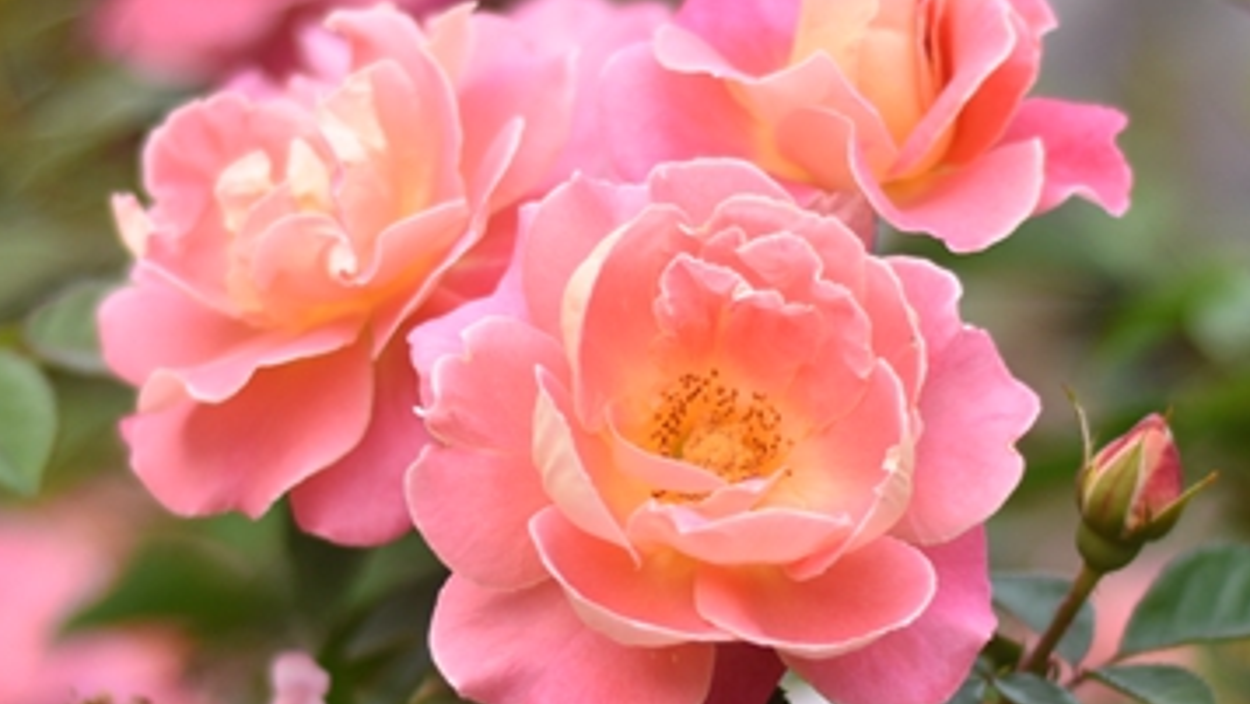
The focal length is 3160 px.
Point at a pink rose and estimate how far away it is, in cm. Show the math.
Position in the image: (705, 467)
Endpoints: (418, 516), (1034, 411)
Size in pixels = √((1034 - 418)² + (516 - 411)²) = 625 px
Real size ≈ 7.8 cm
Depth = focal length × real size / size in pixels = 3160 × 7.8 / 625 = 39.4 cm
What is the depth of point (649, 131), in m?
0.42
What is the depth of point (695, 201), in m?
0.40
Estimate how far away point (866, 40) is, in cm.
42.5
